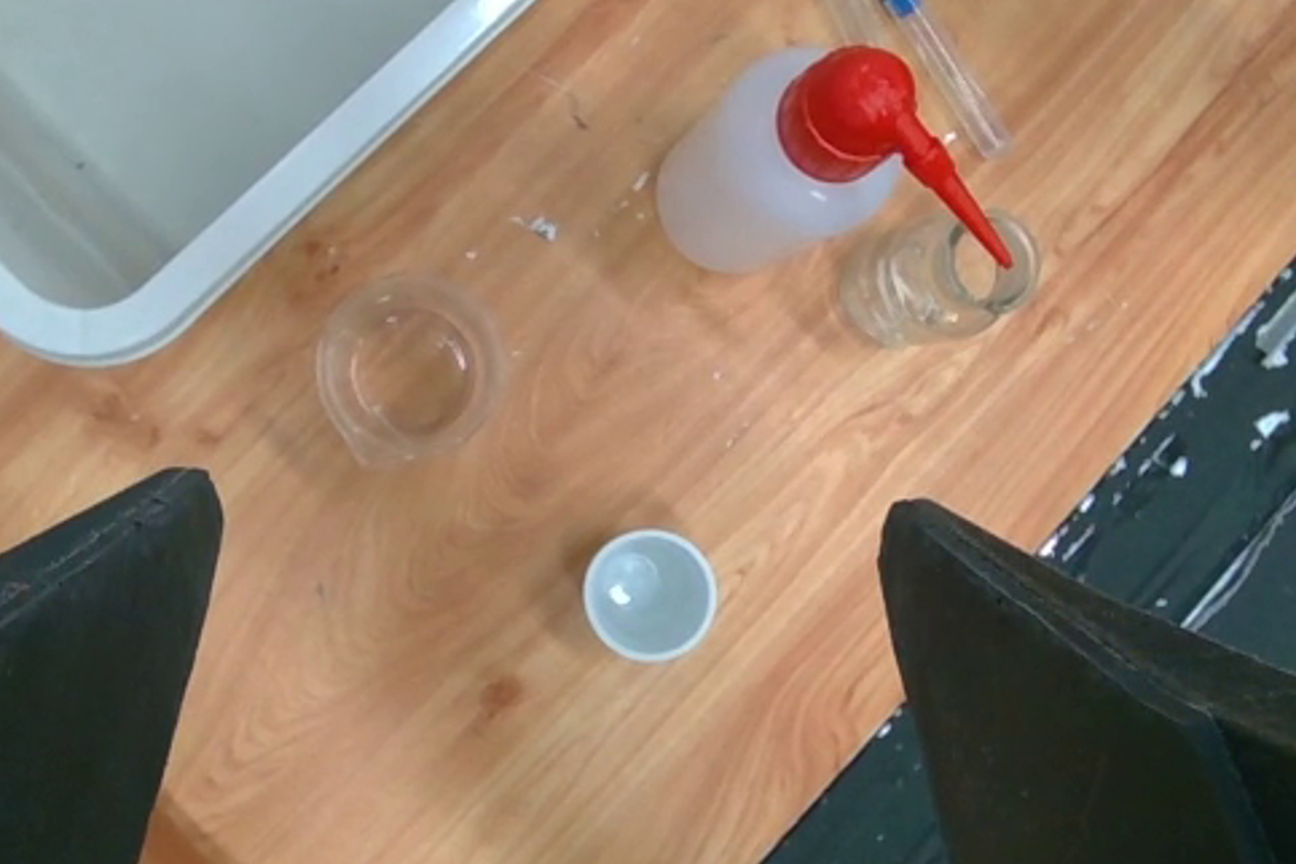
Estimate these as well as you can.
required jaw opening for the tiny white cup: 45 mm.
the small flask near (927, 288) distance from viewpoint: 389 mm.
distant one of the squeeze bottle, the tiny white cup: The tiny white cup.
